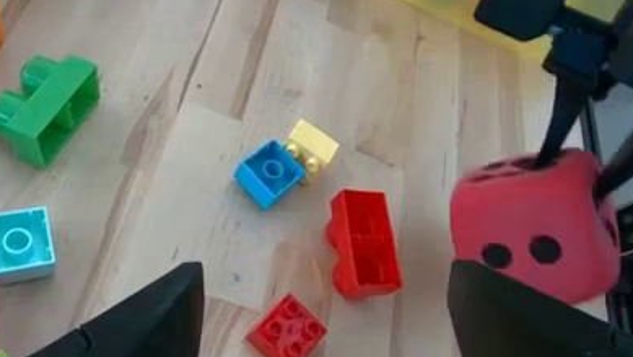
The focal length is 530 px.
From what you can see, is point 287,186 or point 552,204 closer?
point 552,204

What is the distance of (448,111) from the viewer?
0.464 m

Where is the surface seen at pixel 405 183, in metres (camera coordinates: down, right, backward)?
(0.004, 0.067, -0.407)

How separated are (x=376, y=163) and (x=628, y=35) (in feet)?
0.647

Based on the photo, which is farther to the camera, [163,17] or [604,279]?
[163,17]

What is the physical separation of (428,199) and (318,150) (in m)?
0.109

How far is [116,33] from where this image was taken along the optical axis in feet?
1.207

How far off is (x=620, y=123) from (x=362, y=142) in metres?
2.074

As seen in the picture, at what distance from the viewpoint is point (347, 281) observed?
0.316m

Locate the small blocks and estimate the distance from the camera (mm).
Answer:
(365, 246), 325 mm

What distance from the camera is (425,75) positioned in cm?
47.5

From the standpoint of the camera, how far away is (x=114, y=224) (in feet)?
0.997

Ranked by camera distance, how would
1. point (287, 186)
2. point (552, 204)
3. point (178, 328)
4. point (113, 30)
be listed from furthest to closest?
point (113, 30)
point (287, 186)
point (552, 204)
point (178, 328)

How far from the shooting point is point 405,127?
0.436 m

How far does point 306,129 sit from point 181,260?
11.8 cm

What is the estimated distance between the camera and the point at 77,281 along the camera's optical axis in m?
0.281

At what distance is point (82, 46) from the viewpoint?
35.2 centimetres

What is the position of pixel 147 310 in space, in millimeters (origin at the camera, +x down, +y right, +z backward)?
(20, -26, -79)
